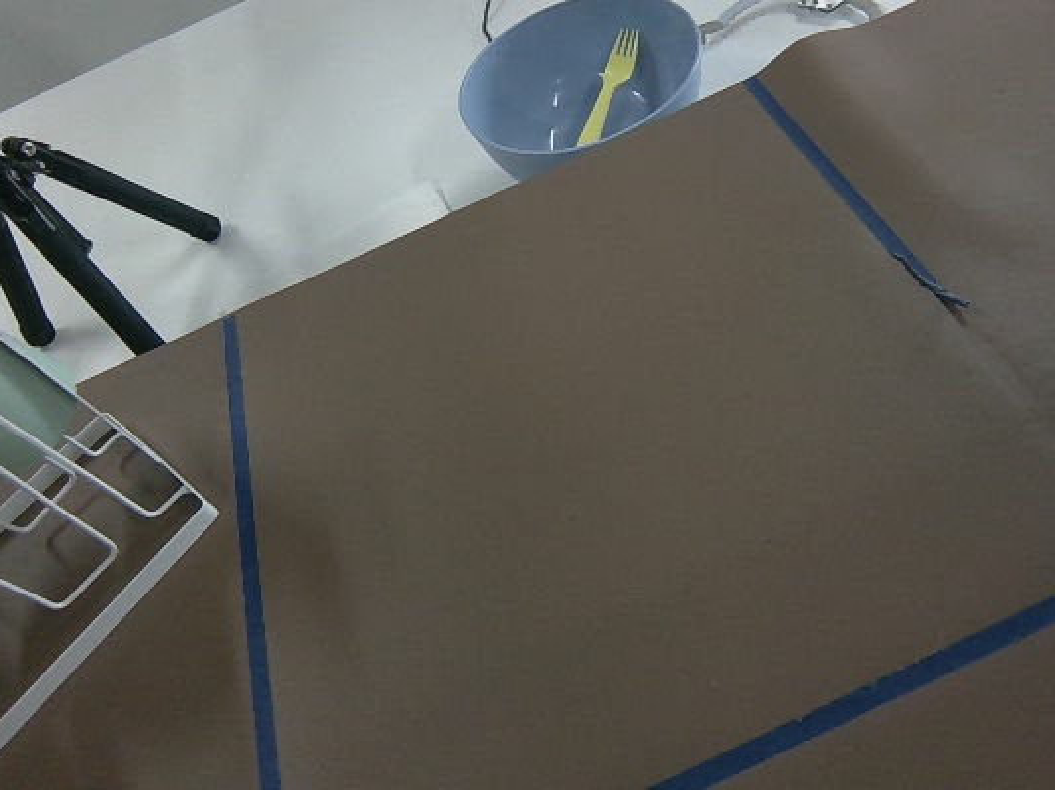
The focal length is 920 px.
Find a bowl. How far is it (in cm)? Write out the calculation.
Pixel: (528, 93)
Endpoints: (466, 126), (692, 21)
Span in the image = √((692 − 466)² + (126 − 21)²) = 249 px
Real span ≈ 19.5 cm
Depth = focal length × real span / span in the image = 920 × 19.5 / 249 = 72.0 cm
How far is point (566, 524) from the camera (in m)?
0.466
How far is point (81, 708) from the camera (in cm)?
47.5
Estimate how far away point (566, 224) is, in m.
0.599
